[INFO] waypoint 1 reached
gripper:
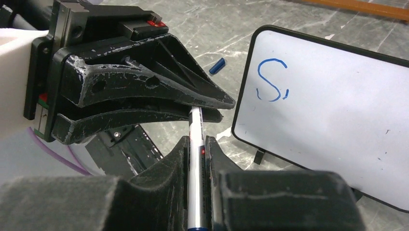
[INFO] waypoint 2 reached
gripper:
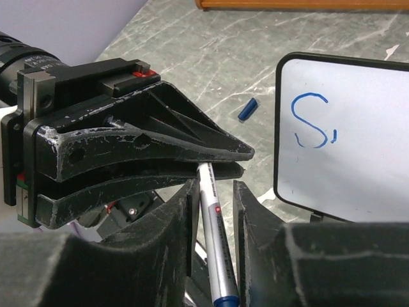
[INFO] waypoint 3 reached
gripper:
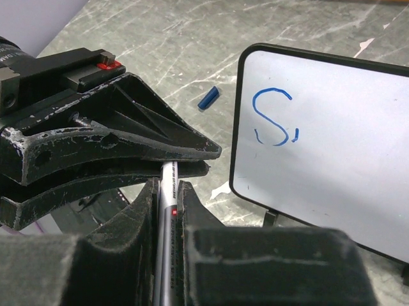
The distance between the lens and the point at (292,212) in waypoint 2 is 39.3 cm.
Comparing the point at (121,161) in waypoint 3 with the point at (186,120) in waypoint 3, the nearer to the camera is the point at (121,161) in waypoint 3.
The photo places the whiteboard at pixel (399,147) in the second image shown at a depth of 24.5 cm.
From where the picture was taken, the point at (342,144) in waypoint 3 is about 26.0 cm away.
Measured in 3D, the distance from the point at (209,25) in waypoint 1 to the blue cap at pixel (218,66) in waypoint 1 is 11.3 cm.
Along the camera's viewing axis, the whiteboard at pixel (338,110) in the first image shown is 26.6 cm out.
